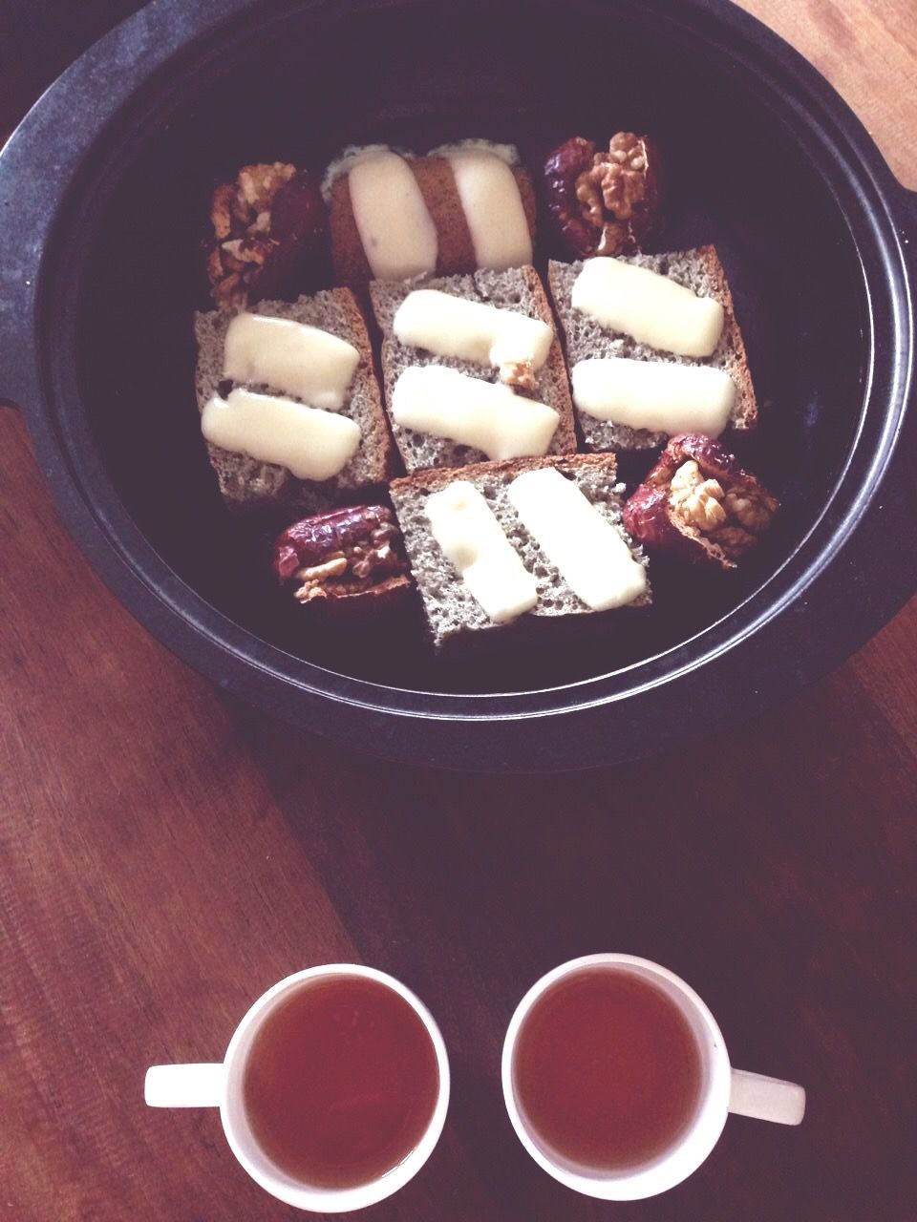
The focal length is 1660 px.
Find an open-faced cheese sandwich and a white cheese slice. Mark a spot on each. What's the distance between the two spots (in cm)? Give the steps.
Open-faced cheese sandwich: at (518, 542), depth ≈ 59.0 cm
White cheese slice: at (472, 412), depth ≈ 59.5 cm
Difference across the image ≈ 5.0 cm
Depth difference = 59.5 − 59.0 = 0.5 cm
Total distance = √(difference across the image² + depth difference²) = √(5.0² + 0.5²) = 5.0 cm
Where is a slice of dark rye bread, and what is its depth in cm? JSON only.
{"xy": [493, 487], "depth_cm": 59.3}
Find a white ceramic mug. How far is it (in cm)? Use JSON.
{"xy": [237, 1120], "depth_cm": 53.2}
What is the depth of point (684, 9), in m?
0.559
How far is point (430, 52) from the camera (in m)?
0.604
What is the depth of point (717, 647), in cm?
52.0
